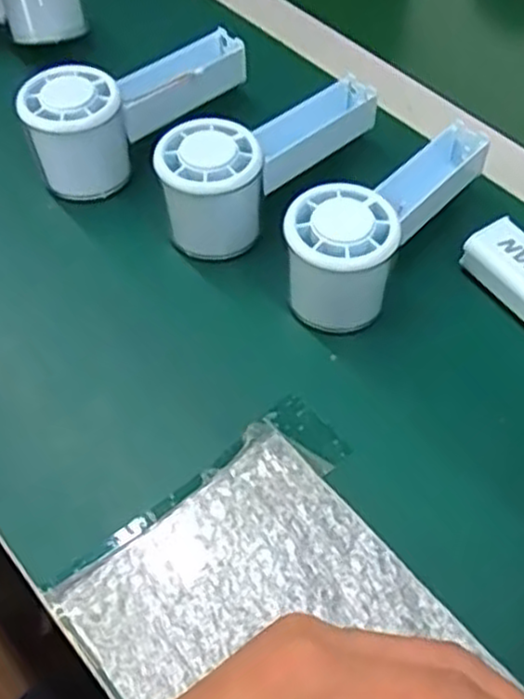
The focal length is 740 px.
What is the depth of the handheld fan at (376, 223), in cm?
41.1
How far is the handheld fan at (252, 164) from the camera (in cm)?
43.7
